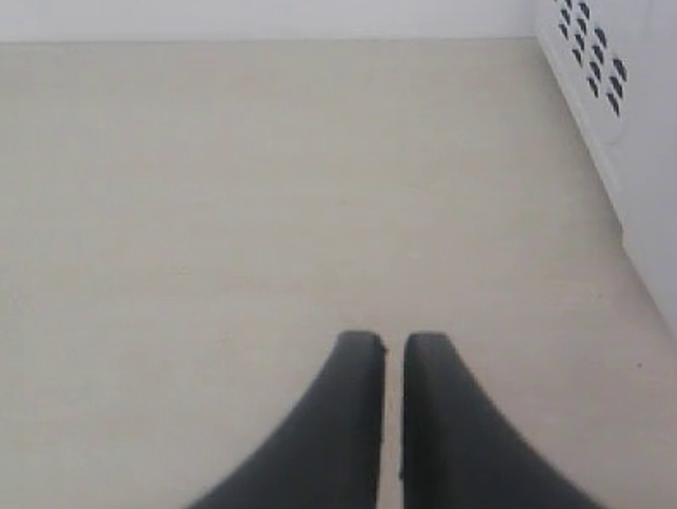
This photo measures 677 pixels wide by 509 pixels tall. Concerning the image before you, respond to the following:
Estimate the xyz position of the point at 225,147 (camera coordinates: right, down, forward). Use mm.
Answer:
(-69, -66, 525)

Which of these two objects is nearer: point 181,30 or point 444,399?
point 444,399

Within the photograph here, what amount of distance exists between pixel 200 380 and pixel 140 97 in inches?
11.06

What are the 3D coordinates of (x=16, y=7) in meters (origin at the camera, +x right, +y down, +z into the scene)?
(-0.239, -0.184, 0.645)

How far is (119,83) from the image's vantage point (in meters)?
0.604

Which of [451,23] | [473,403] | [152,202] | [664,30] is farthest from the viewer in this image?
[451,23]

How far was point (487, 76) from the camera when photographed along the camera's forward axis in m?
0.593

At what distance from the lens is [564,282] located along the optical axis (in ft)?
1.335

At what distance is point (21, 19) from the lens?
65.1 centimetres

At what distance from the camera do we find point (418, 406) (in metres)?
0.095

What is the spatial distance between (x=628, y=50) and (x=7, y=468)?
32.3cm

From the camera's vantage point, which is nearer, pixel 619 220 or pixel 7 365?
pixel 7 365

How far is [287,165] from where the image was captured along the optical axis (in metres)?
0.506

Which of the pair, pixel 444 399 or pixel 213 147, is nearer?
pixel 444 399

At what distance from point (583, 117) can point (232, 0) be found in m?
0.292

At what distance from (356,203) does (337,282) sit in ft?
0.225

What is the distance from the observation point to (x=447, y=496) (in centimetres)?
7.5

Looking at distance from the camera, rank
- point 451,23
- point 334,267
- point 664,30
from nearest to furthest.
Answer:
point 664,30, point 334,267, point 451,23

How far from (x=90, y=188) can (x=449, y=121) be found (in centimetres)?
22.3

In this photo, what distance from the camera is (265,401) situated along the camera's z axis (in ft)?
1.170

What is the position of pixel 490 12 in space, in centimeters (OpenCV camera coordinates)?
(11.6, -18.4, 62.8)

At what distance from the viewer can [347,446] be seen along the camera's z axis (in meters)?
0.085

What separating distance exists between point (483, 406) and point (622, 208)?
0.344 meters
